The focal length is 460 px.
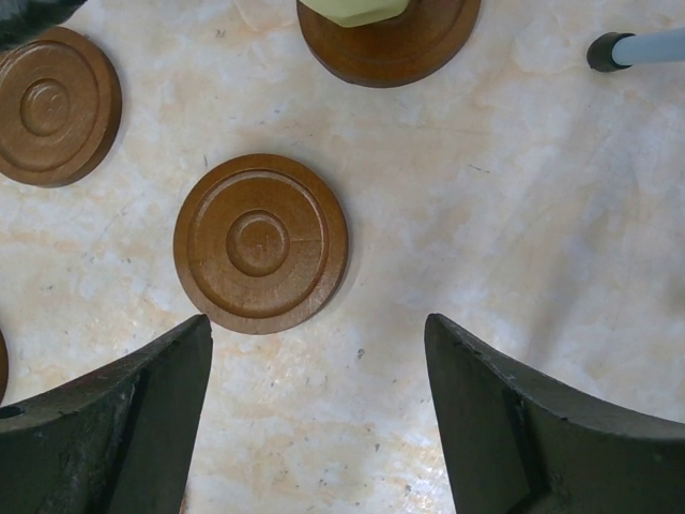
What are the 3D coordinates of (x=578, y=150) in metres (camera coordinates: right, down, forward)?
(0.132, -0.060, 0.262)

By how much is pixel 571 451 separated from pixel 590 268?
22.3 cm

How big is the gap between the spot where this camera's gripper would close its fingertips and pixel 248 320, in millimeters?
139

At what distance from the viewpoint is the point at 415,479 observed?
27.1cm

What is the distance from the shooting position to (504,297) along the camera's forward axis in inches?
10.48

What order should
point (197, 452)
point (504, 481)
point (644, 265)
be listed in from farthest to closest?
point (197, 452)
point (644, 265)
point (504, 481)

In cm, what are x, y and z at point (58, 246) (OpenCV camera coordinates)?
(-19.8, -0.7, 31.4)

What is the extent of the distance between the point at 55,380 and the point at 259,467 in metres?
0.156

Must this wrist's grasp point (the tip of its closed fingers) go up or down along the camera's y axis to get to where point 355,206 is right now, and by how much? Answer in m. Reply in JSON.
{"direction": "up", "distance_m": 0.052}

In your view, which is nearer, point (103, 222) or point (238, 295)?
point (238, 295)

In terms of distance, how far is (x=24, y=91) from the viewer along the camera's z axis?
313 millimetres

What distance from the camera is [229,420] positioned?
29.1 centimetres

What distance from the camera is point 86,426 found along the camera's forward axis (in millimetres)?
68

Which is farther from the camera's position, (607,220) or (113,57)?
(113,57)

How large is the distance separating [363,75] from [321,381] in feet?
0.608

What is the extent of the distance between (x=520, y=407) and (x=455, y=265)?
0.637 feet

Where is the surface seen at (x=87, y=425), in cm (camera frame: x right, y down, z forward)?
(-3.9, 2.5, 6.8)

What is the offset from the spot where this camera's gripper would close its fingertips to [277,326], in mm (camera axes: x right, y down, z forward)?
(-31, 20, 126)

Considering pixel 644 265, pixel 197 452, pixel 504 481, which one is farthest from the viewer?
pixel 197 452

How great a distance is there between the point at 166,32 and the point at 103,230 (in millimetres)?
140

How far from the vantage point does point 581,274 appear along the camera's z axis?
260 millimetres

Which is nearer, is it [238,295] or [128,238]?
[238,295]

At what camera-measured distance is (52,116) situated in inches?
12.23

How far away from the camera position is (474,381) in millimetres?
103

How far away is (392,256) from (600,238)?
11.6 cm

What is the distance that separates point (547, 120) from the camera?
265 mm

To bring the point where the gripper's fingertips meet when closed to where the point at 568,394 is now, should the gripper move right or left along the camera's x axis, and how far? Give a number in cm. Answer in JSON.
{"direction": "right", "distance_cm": 5.0}
